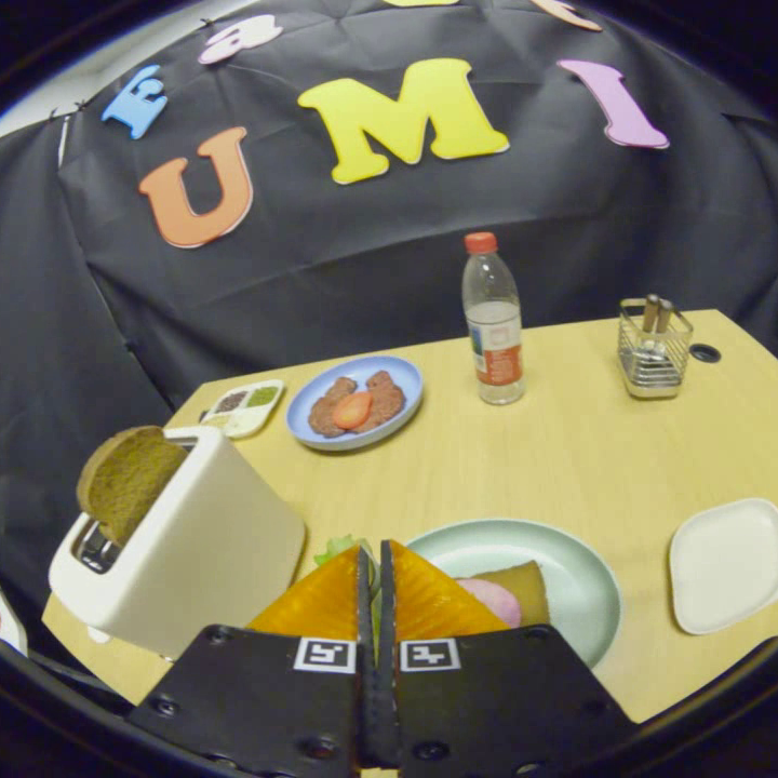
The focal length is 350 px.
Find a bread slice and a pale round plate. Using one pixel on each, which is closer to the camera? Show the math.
Bread slice: at (135, 463), depth ≈ 19.8 cm
Pale round plate: at (365, 365), depth ≈ 58.6 cm
Compare the depths: 19.8 < 58.6
Answer: bread slice
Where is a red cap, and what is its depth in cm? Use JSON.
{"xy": [481, 241], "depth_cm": 32.1}
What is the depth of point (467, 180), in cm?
53.9
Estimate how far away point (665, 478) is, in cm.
25.1
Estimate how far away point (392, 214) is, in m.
0.610
